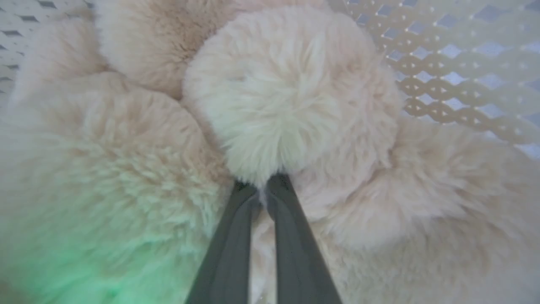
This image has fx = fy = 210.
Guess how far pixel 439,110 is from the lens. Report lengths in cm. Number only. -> 17.6
